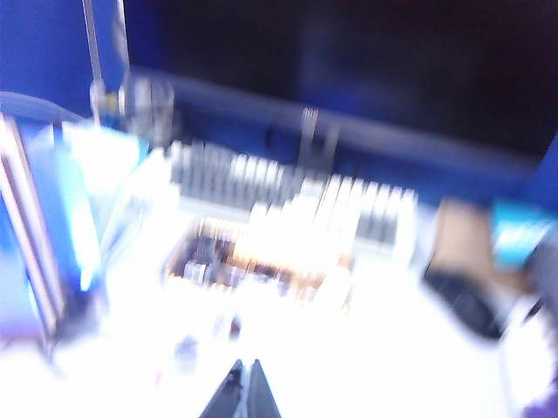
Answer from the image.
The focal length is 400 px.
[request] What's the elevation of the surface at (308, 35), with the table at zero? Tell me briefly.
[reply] Its height is 278 millimeters.
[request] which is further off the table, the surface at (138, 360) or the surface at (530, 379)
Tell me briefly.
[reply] The surface at (530, 379) is higher.
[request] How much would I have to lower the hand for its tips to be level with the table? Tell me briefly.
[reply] The tips are 289 millimeters up.
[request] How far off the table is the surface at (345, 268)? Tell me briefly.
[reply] It's 20 millimeters up.
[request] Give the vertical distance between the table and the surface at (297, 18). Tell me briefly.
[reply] Its height is 297 millimeters.
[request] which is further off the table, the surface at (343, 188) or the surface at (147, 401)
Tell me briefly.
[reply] The surface at (343, 188) is higher.
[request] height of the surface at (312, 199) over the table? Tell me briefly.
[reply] It's 42 millimeters up.
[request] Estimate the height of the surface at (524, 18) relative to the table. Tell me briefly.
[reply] It's 336 millimeters up.
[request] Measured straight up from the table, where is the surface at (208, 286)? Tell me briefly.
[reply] Its height is 17 millimeters.
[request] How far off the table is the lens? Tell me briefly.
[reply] The camera is at 373 millimeters.
